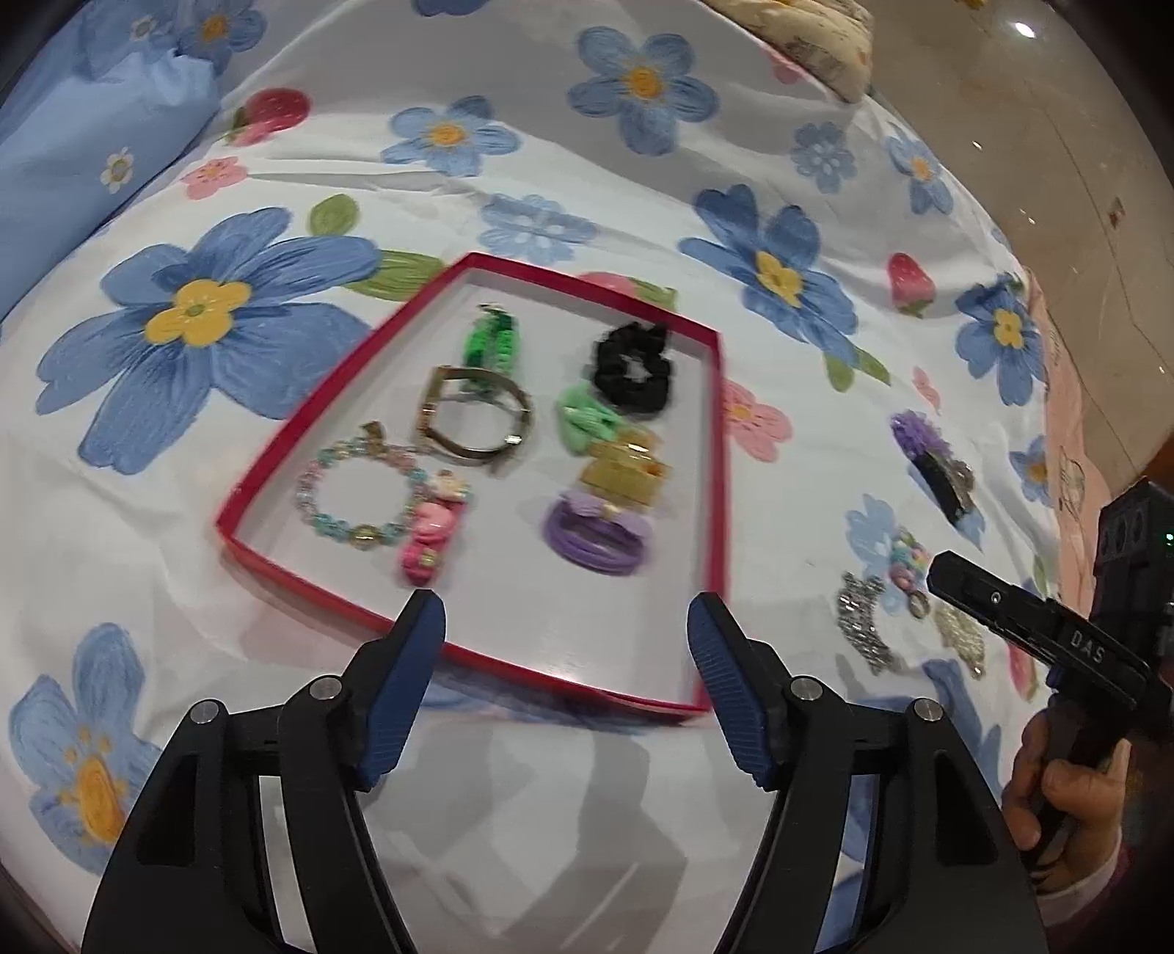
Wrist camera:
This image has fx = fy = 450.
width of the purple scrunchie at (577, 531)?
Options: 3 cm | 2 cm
3 cm
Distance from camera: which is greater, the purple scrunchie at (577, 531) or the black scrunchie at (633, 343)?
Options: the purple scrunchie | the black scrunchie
the black scrunchie
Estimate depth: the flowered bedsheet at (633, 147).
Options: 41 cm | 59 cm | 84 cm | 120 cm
41 cm
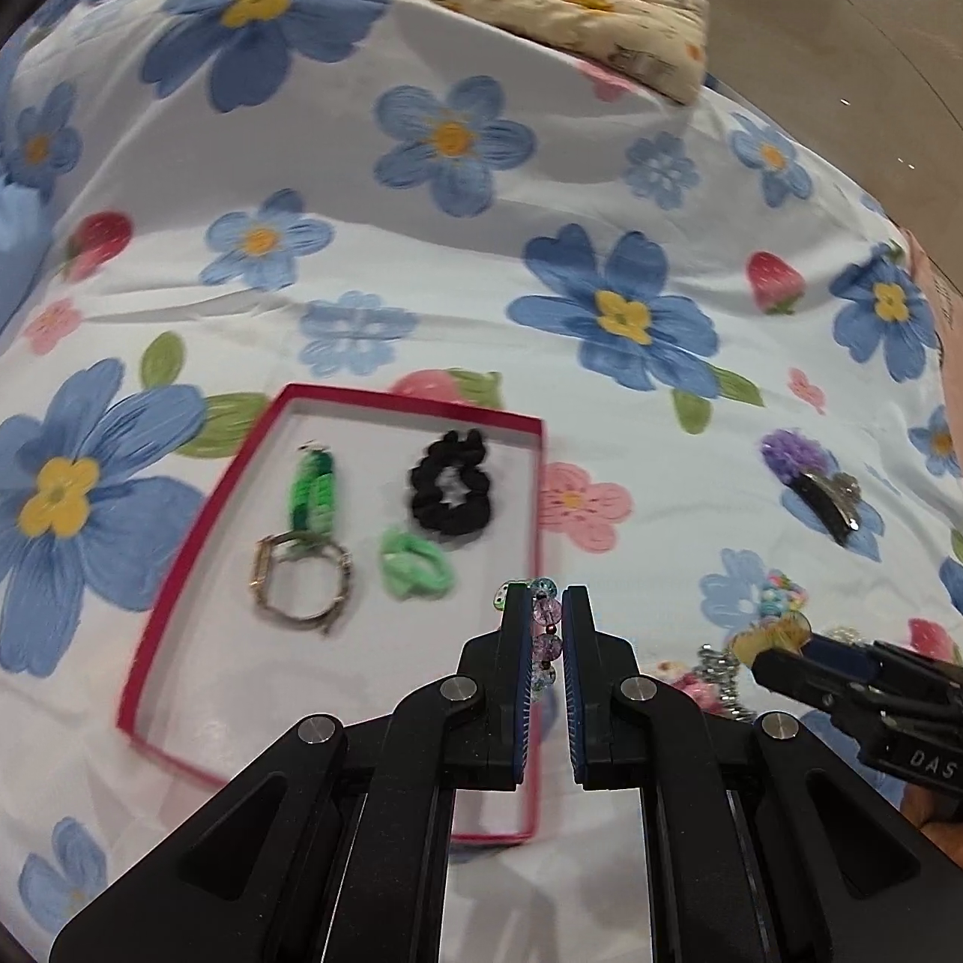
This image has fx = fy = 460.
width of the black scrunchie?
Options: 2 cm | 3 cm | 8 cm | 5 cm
5 cm
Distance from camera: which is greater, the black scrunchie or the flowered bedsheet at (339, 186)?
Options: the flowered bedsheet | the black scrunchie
the flowered bedsheet
